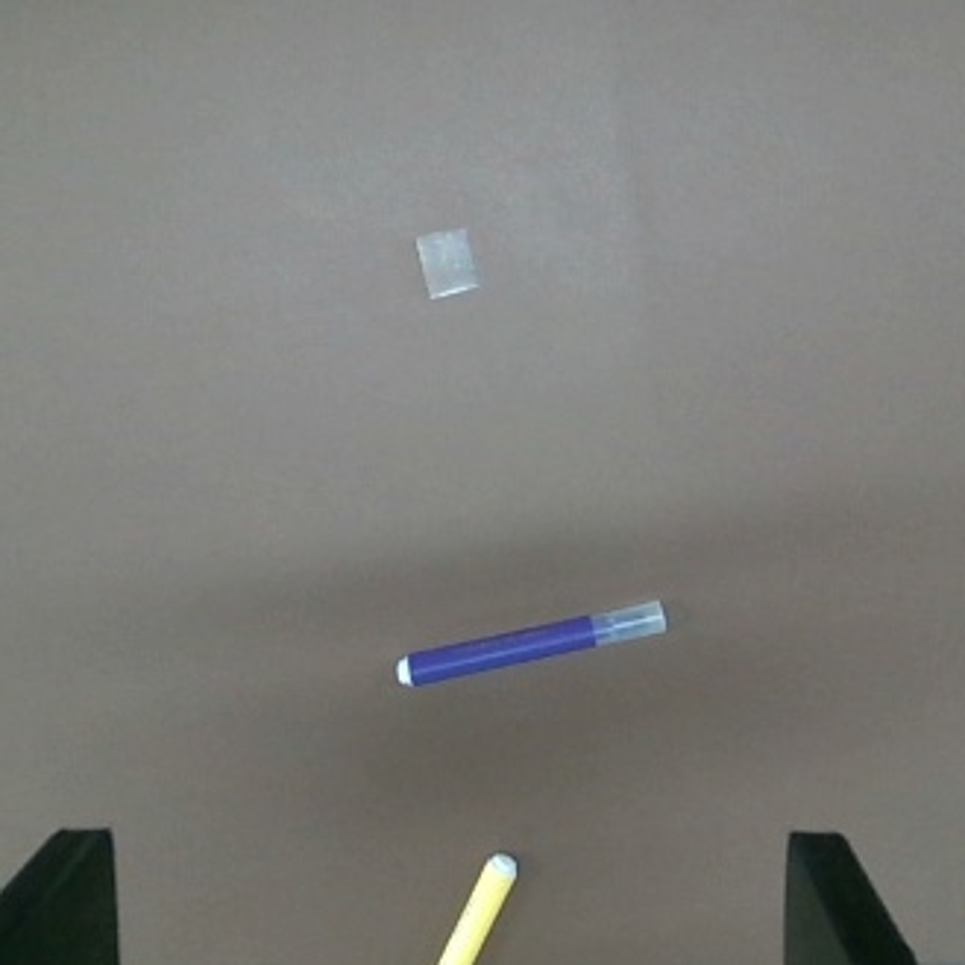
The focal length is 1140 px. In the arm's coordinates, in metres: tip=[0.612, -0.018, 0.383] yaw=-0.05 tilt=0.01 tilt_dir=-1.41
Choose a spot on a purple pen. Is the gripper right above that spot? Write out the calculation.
Purple pen: at (535, 652)
Where the gripper would land: (503, 478)
Offset right in the picture: about 0.013 m
Offset up in the picture: about -0.086 m
Picture right, in the arm's axes = (cos(yaw), sin(yaw)) = (cos(-0.05), sin(-0.05)) = (0.999, -0.050)
Picture up, in the arm's axes = (-sin(yaw), cos(yaw)) = (0.050, 0.999)
Move = offset right * picture right + offset up * picture up = 0.013 * (0.999, -0.050) + (-0.086) * (0.050, 0.999) = (0.009, -0.087) m
Goal = tip + move = (0.612, -0.018) + (0.009, -0.087) = (0.621, -0.105) m
Length of the move = sqrt(0.009^2 + (-0.087)^2) = 0.087 m
Lined up (within 0.02 m)? 0.087 >= 0.02, so no
